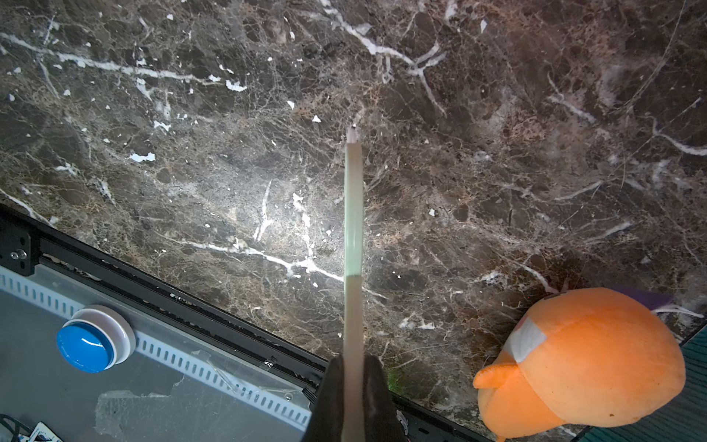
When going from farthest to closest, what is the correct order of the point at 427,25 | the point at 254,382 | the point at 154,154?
the point at 254,382 → the point at 154,154 → the point at 427,25

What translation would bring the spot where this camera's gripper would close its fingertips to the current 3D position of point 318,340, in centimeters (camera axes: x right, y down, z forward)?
(-4.1, 8.7, 23.4)

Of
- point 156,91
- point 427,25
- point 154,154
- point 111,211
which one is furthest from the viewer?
point 111,211

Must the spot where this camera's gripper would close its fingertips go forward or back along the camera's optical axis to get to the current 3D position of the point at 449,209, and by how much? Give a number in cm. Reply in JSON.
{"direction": "forward", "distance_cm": 16.7}

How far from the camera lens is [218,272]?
313mm

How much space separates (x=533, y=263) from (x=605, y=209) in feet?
0.263

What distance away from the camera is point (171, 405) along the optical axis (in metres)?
0.388

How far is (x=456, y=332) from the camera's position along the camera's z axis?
0.303 meters

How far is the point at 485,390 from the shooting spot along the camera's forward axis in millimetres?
276

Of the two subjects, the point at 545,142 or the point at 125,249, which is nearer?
the point at 545,142

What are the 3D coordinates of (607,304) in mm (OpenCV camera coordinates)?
(217, 59, 210)

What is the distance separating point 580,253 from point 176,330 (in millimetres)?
502

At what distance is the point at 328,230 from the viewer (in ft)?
0.925

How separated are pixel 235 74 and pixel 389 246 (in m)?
0.228

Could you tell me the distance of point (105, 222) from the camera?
308mm

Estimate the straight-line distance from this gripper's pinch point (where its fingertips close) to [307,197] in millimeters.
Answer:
203

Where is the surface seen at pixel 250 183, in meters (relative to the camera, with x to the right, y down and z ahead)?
(-0.111, -0.048, 0.275)

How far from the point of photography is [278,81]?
24.2 centimetres

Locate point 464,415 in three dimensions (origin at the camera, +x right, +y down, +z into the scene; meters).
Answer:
(0.157, 0.240, 0.342)

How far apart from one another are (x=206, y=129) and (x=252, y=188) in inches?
2.87

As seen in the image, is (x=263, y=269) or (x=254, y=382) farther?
(x=254, y=382)

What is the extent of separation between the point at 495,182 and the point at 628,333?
5.94 inches

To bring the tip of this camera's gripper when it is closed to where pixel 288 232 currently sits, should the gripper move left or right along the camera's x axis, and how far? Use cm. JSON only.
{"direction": "left", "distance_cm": 7.1}

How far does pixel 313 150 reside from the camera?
258mm

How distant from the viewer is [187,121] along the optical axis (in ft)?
0.859

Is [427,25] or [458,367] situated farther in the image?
[458,367]

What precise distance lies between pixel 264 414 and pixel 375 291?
26.1 cm
